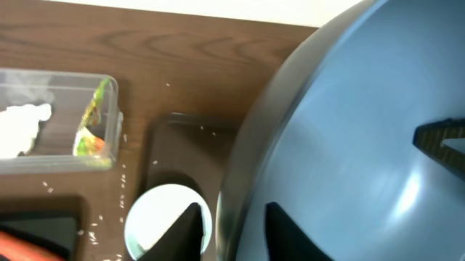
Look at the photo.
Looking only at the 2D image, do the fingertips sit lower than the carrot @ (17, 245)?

nope

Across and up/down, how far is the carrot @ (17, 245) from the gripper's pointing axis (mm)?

left by 287, down by 201

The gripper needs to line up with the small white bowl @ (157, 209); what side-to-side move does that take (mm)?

left by 121

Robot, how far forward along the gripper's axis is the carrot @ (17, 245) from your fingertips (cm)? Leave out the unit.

14.0

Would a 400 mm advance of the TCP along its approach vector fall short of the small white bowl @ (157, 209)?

nope

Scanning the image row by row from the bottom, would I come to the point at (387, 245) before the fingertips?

yep

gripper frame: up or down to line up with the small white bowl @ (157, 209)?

down

